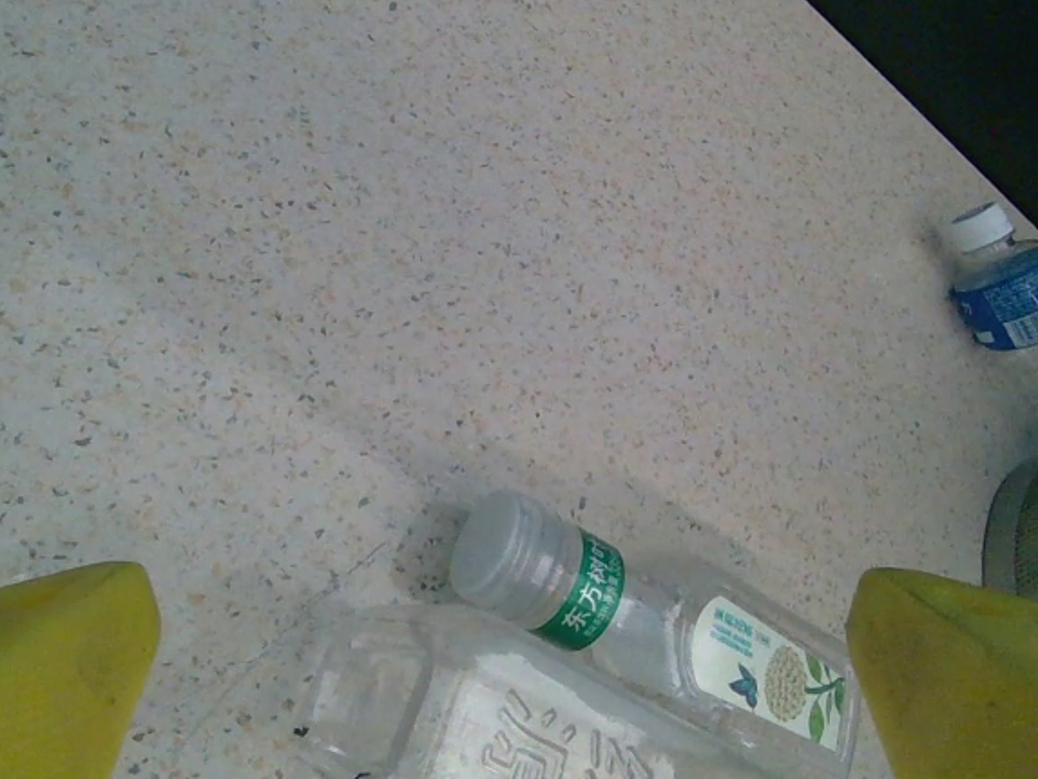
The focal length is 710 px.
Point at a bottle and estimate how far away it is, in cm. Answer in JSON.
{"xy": [701, 644], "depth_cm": 23.5}
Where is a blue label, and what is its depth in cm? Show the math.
Location: (1017, 312)
Endpoints: (1009, 275), (1037, 343)
Size in the image = sqrt((1037 - 1009)^2 + (343 - 275)^2) = 74 px
Actual size: about 4.7 cm
Distance from the camera = focal length * actual size / size in the image = 710 * 4.7 / 74 = 45.1 cm
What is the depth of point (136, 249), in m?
0.237
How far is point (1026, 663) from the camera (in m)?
0.065
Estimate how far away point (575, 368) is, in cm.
31.2
